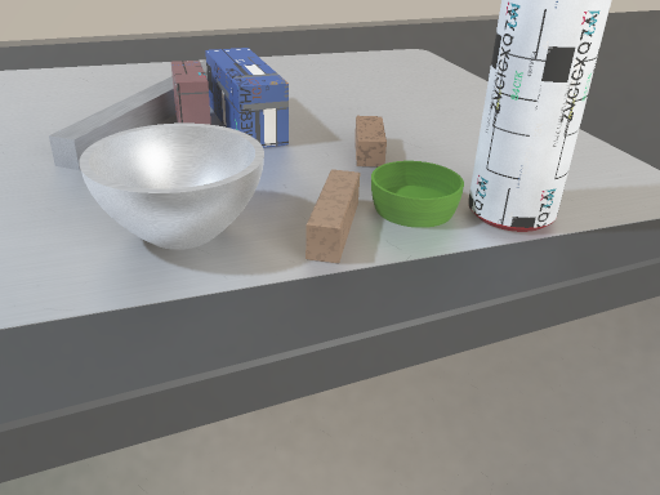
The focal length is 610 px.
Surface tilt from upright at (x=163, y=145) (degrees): 16
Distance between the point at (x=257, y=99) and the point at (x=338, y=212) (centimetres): 15.2
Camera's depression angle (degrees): 31
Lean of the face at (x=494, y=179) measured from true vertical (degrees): 0
